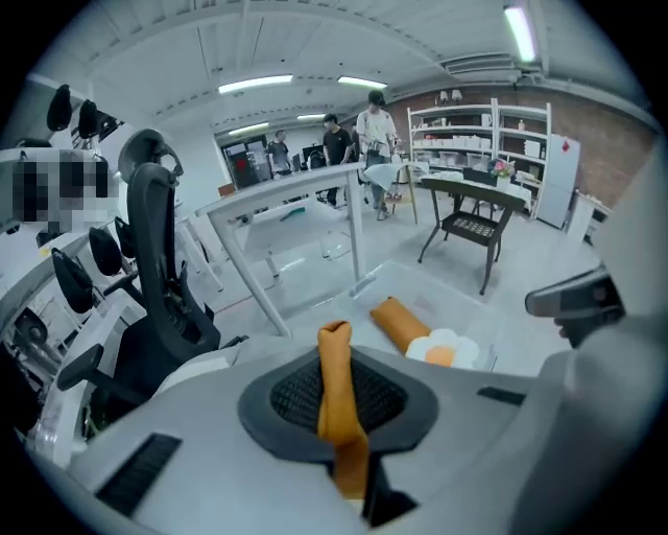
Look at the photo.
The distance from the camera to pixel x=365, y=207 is 9 ft.
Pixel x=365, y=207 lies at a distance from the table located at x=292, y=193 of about 8 ft.
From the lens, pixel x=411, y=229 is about 6 ft away.
